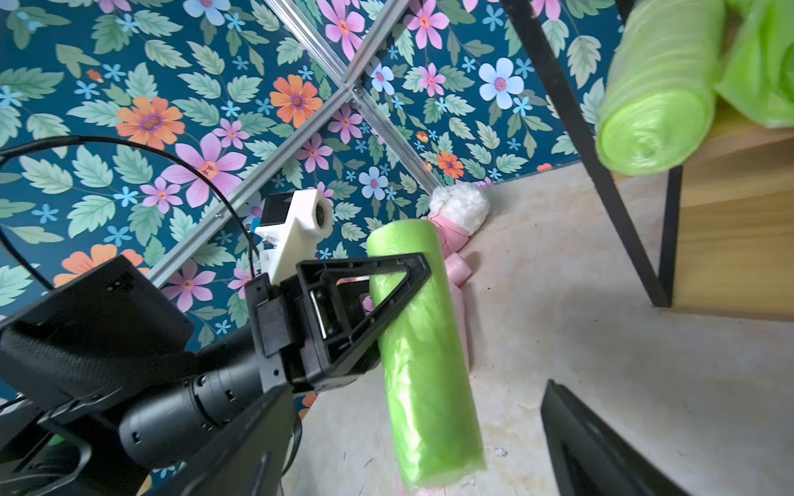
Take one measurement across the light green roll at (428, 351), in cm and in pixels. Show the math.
True size ~ 4.5 cm
Edges: (381, 360), (461, 346)
Apparent size = sqrt((461 - 381)**2 + (360 - 346)**2) = 81 px
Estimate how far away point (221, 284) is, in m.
0.597
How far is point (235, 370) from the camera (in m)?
0.153
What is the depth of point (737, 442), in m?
0.191
